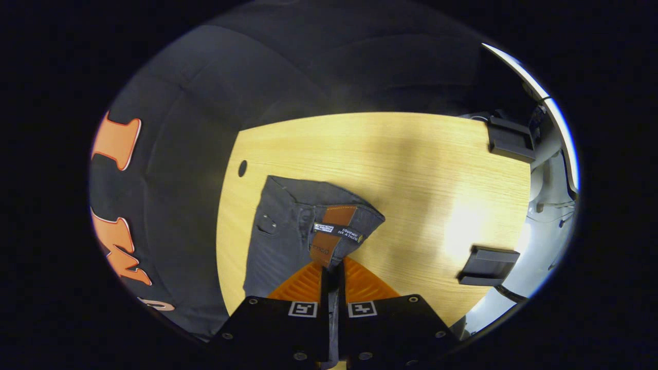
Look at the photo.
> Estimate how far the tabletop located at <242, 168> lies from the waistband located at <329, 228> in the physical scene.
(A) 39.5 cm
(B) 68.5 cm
A
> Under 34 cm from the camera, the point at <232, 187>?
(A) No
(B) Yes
A
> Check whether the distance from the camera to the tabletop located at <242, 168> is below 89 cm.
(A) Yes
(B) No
A
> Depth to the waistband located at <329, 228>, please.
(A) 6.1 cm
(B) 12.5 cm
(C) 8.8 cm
B
